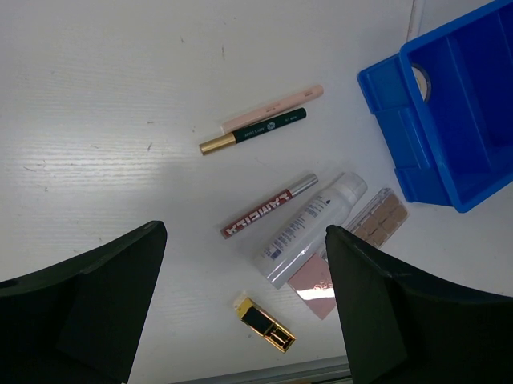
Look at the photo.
tool tip to the red-silver pencil @ <264, 210>, distance please
Answer in m. Round it. Number only. -> 0.22
For alignment with the pink pencil @ <272, 108>, would you move the gripper left or right? -> right
How far forward along the gripper's axis does the black-gold pencil @ <255, 130> sit relative to the gripper's fingertips, in m? Round it. Number only. -> 0.20
How far forward must the end effector still travel before its fingertips draw level with the flat pink palette @ <316, 282>, in m? Round it. Number only. -> 0.08
